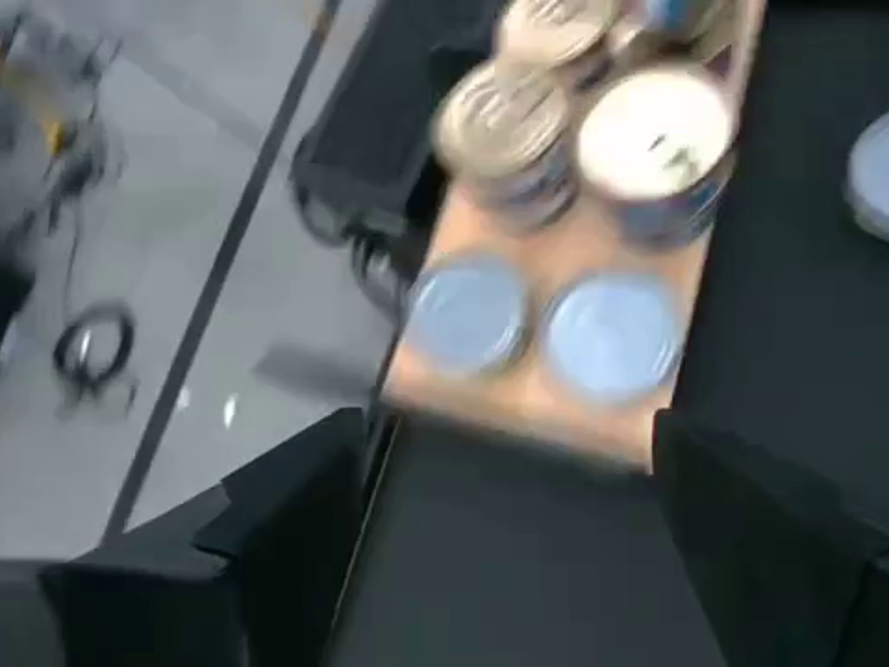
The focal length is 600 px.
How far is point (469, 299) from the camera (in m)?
0.402
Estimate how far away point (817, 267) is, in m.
0.402
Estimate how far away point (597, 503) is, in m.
0.407
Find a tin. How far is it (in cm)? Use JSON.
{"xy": [654, 141], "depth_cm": 33.3}
